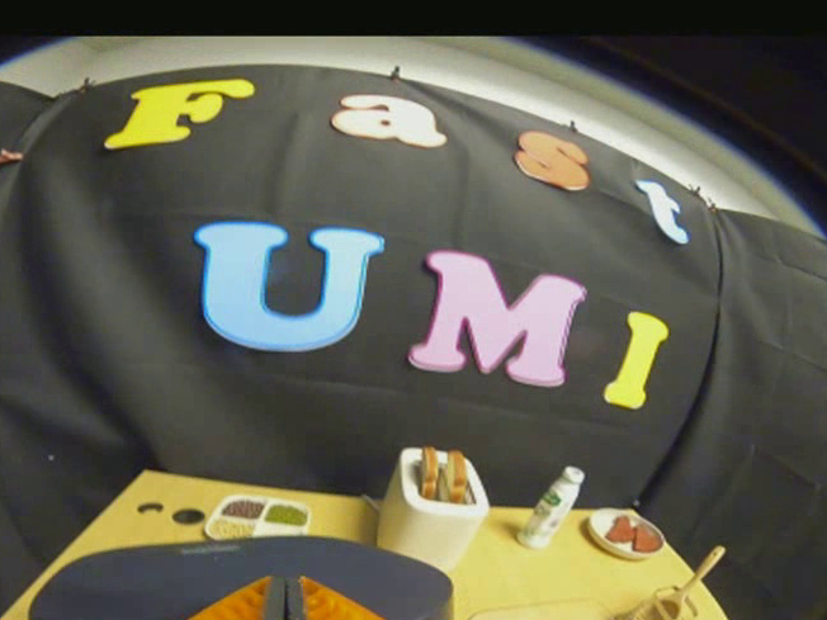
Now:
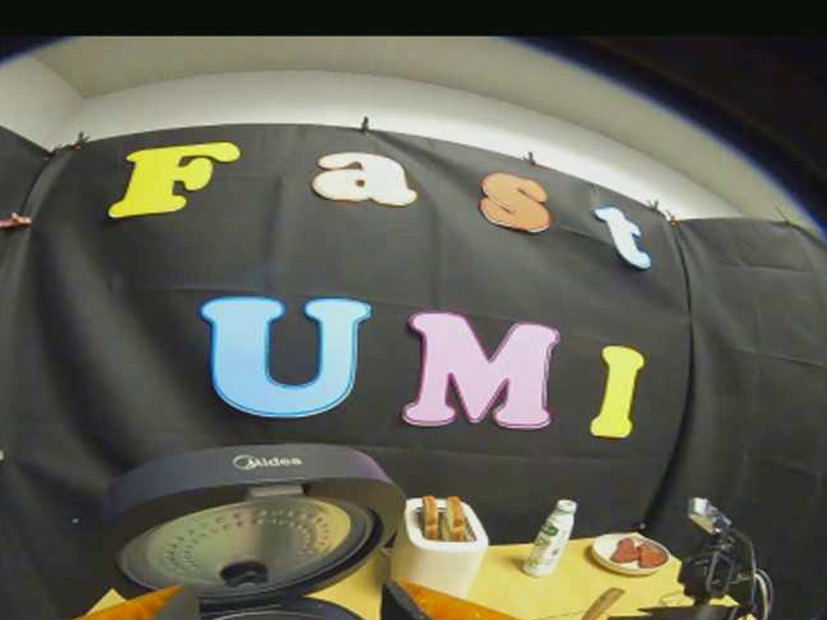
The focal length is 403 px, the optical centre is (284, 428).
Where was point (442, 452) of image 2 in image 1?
[447, 400]
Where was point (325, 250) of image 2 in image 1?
[340, 181]
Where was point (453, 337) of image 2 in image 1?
[472, 280]
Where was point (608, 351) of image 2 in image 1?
[633, 317]
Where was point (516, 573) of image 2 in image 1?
[510, 543]
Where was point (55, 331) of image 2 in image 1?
[35, 257]
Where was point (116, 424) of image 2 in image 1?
[96, 355]
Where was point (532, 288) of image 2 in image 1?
[562, 242]
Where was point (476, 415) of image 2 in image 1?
[487, 364]
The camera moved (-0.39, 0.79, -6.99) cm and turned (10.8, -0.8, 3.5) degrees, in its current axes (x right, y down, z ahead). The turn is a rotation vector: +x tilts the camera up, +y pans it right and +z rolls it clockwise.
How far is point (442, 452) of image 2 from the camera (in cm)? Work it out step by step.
Match in image 1: (447, 400)
Lens distortion: too large to triangulate
Depth by eye ≈ 85.1 cm
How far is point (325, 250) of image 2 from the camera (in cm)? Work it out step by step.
Match in image 1: (340, 181)
Lens distortion: too large to triangulate
Depth by eye ≈ 75.5 cm
